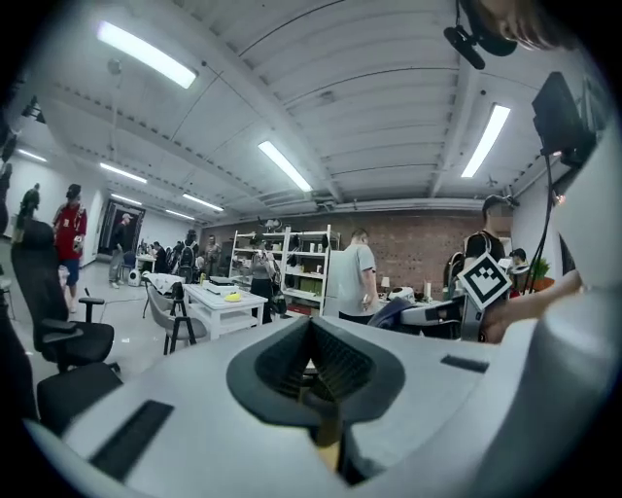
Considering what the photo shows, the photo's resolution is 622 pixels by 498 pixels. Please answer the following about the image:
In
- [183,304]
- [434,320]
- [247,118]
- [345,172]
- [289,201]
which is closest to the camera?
[434,320]

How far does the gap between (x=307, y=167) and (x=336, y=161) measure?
1.841ft

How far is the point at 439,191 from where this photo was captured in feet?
8.02

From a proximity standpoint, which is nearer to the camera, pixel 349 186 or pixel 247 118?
pixel 247 118

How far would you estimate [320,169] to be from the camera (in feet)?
7.63

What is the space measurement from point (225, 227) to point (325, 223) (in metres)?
3.95

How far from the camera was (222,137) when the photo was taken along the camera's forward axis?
1826mm

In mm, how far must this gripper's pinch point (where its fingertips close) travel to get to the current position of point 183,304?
1922

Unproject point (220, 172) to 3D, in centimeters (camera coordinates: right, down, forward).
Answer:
(-196.2, -159.3, 271.5)

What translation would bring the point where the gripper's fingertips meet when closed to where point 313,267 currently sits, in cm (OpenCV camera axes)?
(6.5, 46.9, 329.7)

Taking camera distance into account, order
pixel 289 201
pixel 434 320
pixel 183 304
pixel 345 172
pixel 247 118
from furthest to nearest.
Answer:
pixel 289 201
pixel 345 172
pixel 247 118
pixel 183 304
pixel 434 320

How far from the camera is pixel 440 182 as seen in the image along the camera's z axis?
1999 millimetres

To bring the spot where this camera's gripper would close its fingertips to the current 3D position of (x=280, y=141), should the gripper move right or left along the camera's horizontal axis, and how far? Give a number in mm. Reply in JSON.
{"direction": "left", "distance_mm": 465}

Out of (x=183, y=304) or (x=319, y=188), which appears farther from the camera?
(x=319, y=188)

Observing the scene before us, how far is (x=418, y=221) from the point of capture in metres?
2.75

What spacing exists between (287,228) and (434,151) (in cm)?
316.5

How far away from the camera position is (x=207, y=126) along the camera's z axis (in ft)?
5.14

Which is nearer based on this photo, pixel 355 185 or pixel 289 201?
pixel 355 185

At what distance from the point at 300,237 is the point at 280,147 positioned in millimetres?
1946

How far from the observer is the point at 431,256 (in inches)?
98.99

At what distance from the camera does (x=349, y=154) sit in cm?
211.3

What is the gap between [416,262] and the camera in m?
2.64

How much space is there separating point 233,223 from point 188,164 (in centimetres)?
289.2

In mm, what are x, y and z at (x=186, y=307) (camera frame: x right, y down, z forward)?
(-1397, 701, 1290)

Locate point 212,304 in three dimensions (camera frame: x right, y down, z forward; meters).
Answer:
(-0.776, 0.471, 0.993)

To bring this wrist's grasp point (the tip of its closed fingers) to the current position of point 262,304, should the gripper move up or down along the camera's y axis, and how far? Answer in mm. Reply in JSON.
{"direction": "down", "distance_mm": 570}

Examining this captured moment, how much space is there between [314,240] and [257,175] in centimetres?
200.8
